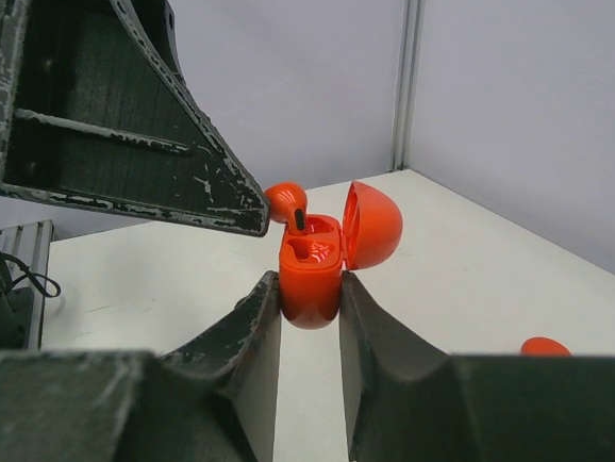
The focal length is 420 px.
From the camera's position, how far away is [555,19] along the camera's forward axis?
0.58 m

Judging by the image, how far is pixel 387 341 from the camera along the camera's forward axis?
0.09 meters

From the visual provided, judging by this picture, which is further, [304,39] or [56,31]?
[304,39]

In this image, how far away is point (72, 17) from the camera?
0.409ft

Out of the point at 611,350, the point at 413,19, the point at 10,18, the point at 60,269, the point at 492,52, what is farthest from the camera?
the point at 413,19

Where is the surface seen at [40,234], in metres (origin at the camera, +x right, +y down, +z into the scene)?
(-0.429, 0.006, 0.669)

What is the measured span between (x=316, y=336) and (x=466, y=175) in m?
0.50

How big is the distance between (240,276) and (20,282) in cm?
28.9

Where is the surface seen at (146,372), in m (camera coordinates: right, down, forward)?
(-0.014, 0.012, 0.036)

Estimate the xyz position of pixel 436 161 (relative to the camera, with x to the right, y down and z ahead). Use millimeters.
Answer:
(271, -146, 862)

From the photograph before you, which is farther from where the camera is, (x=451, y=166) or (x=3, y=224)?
(x=451, y=166)

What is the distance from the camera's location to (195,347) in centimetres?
8.1

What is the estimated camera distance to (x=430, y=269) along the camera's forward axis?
576 mm

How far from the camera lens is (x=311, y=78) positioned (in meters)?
0.80

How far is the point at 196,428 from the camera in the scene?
0.168 ft

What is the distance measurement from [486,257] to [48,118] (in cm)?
59.3

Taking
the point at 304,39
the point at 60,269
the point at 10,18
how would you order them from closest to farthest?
the point at 10,18, the point at 60,269, the point at 304,39

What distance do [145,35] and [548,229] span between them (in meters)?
0.69

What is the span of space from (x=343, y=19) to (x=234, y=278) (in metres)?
0.54

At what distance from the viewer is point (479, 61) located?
71.1 centimetres

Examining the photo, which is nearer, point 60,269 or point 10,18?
point 10,18

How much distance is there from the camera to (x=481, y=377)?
34 millimetres

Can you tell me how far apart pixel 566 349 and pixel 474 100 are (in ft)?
1.58
